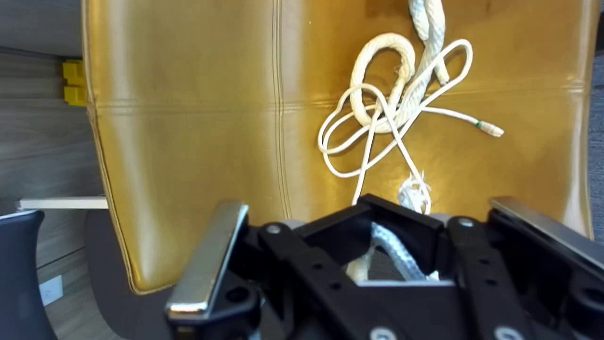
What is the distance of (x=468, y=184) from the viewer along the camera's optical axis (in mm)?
477

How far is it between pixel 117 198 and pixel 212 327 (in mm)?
259

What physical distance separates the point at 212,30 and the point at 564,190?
479 mm

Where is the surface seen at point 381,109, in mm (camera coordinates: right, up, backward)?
(114, 87, -490)

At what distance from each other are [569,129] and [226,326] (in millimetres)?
516

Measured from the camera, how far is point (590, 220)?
0.453m

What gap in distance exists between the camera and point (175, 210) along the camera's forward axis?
34.4 centimetres

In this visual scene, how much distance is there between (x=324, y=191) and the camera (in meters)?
0.532

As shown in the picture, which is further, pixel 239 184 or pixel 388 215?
pixel 239 184

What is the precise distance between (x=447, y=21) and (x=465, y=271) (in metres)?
0.460

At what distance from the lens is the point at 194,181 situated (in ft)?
1.212

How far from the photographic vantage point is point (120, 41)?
0.293 metres

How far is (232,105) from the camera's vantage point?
1.413ft

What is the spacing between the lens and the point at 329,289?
0.275 ft

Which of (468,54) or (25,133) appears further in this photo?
(25,133)

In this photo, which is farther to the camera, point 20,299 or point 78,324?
point 78,324

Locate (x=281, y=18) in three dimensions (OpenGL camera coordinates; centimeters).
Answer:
(-2.9, 21.8, -49.5)
